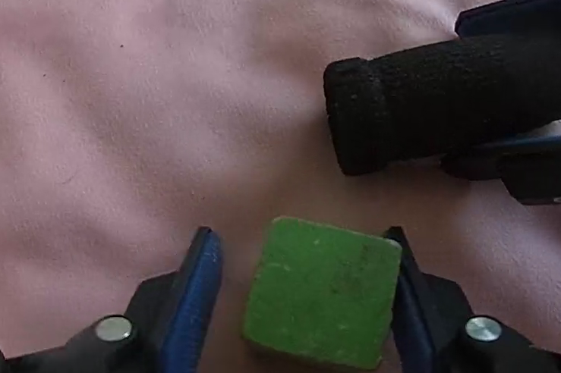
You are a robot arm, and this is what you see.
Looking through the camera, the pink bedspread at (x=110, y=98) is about 13.7cm away.
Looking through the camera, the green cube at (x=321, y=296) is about 9.0cm away.
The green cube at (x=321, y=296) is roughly 2.9cm across.
